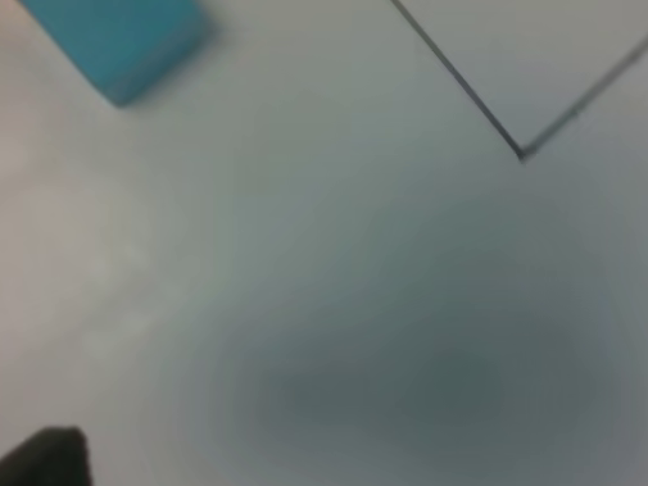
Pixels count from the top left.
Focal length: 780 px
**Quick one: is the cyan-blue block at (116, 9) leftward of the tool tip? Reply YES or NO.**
YES

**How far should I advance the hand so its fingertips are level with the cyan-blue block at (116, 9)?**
0.150 meters

